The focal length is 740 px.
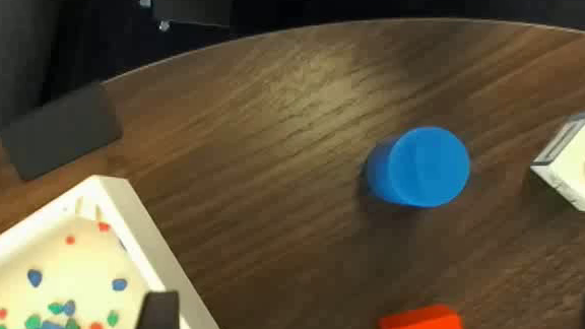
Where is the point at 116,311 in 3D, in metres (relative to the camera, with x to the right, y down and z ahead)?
(-0.080, 0.066, 0.328)

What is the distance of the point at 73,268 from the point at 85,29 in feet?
3.192

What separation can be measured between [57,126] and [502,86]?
0.648ft

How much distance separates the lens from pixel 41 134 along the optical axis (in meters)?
0.333

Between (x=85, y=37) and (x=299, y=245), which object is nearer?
(x=299, y=245)

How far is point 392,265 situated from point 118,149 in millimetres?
134

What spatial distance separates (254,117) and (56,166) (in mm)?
92

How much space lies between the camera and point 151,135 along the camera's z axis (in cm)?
33.5

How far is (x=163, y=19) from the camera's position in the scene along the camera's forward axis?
1202 mm

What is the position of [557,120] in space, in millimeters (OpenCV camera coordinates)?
(114, -18, 333)

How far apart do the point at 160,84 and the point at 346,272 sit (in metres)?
0.119

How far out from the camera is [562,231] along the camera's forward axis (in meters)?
0.332

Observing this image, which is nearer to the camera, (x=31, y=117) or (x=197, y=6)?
(x=31, y=117)

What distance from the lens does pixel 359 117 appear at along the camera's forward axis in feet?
1.100

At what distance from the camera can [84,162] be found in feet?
1.094

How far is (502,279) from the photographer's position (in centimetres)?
33.1

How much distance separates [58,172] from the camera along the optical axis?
13.08 inches

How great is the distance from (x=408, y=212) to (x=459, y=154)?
65 millimetres

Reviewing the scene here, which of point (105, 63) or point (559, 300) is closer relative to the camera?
point (559, 300)

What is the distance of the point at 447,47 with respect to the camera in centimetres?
33.4

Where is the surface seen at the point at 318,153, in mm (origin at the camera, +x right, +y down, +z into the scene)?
(11, -4, 335)
